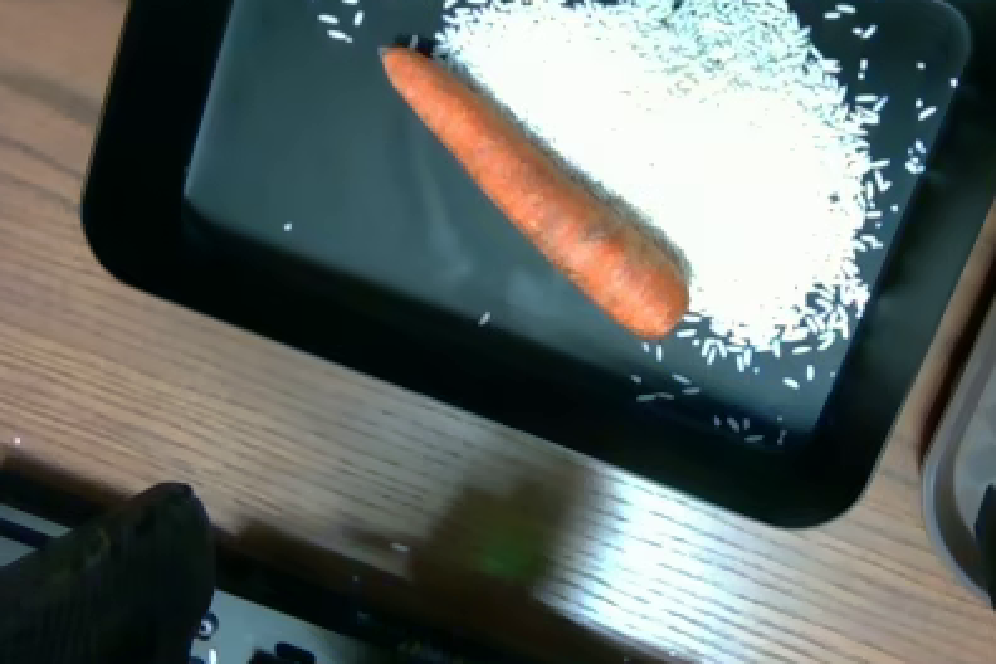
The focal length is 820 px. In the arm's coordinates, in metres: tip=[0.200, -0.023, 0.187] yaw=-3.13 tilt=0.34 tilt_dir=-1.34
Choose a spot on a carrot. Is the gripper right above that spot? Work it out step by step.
Carrot: at (614, 260)
Going straight down, the gripper lands at: (625, 273)
Error right in the picture ≈ -0.004 m
Error up in the picture ≈ 0.004 m
Picture right, in the arm's axes = (cos(yaw), sin(yaw)) = (cos(-3.13), sin(-3.13)) = (-1.000, -0.012)
Picture up, in the arm's axes = (-sin(yaw), cos(yaw)) = (0.012, -1.000)
Move = error right · picture right + error up · picture up = -0.004 · (-1.000, -0.012) + 0.004 · (0.012, -1.000) = (0.004, -0.004) m
Target = tip + move = (0.200, -0.023) + (0.004, -0.004) = (0.204, -0.027) m
Length of the move = √(0.004² + (-0.004)²) = 0.006 m
Lined up (within 0.02 m)? 0.006 < 0.02, so yes
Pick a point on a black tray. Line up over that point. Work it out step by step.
Black tray: at (245, 192)
Going straight down, the gripper lands at: (625, 273)
Error right in the picture ≈ -0.142 m
Error up in the picture ≈ 0.022 m
Picture right, in the arm's axes = (cos(yaw), sin(yaw)) = (cos(-3.13), sin(-3.13)) = (-1.000, -0.012)
Picture up, in the arm's axes = (-sin(yaw), cos(yaw)) = (0.012, -1.000)
Move = error right · picture right + error up · picture up = -0.142 · (-1.000, -0.012) + 0.022 · (0.012, -1.000) = (0.142, -0.020) m
Target = tip + move = (0.200, -0.023) + (0.142, -0.020) = (0.342, -0.043) m
Length of the move = √(0.142² + (-0.020)²) = 0.143 m
Lined up before the move (within 0.02 m)? 0.143 ≥ 0.02, so no
